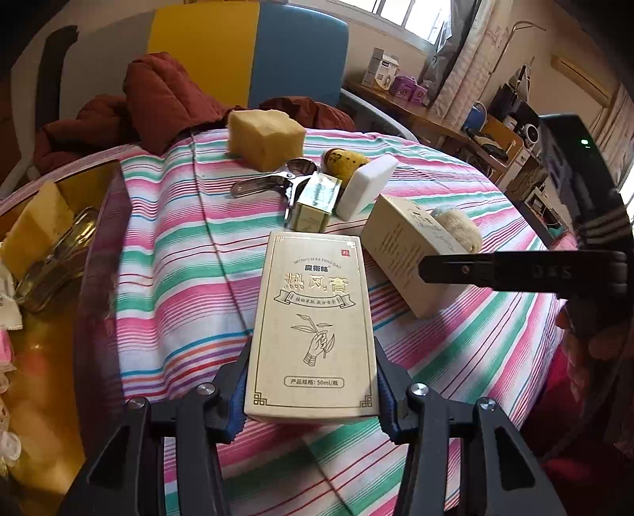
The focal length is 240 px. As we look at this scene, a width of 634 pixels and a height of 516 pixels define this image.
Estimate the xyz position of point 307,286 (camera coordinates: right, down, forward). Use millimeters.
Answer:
(-2, 4, 114)

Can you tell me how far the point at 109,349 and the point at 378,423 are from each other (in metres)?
0.17

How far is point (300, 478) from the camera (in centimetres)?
9.8

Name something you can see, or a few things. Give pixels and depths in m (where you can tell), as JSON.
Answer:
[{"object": "dark red garment", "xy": [159, 103], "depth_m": 0.228}, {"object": "chair", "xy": [254, 56]}, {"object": "wooden side desk", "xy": [428, 115]}, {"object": "window", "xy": [400, 16]}]

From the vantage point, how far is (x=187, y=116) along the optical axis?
0.845 ft

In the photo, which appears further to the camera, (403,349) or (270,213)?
(270,213)

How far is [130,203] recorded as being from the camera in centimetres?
17.2

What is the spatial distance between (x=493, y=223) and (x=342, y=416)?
1.603 ft

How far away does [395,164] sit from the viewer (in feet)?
0.82

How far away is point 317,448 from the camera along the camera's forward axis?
0.11m

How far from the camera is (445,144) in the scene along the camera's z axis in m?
1.07

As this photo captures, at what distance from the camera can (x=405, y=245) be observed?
181mm

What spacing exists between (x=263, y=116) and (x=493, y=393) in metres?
0.38

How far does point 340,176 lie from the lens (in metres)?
0.24

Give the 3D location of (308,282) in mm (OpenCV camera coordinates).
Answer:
(-1, 2, 116)

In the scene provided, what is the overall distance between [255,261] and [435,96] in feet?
5.47

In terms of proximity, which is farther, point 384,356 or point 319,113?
point 319,113

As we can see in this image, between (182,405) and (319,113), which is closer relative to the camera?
(182,405)
